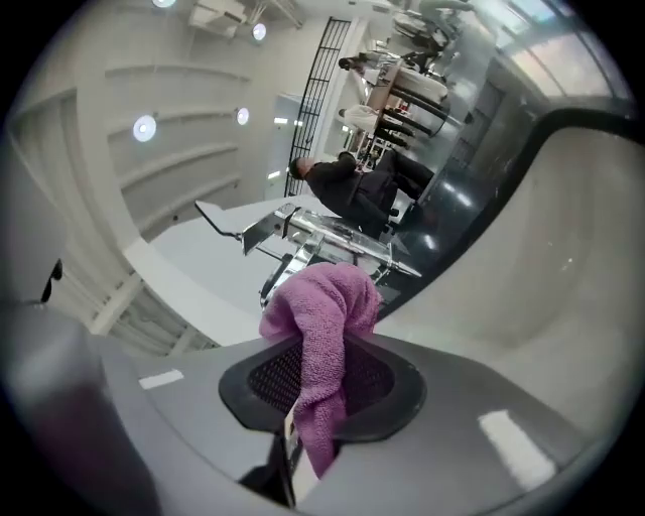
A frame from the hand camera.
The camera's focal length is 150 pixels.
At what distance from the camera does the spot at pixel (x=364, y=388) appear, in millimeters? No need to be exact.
72 mm
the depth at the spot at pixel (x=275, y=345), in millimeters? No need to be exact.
74 mm
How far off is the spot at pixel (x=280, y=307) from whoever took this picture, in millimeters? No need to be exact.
101 mm
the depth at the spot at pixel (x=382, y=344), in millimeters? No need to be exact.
78 mm
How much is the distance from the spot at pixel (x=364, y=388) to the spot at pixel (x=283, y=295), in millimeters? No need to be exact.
78 mm
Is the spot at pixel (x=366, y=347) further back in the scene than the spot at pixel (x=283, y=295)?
no
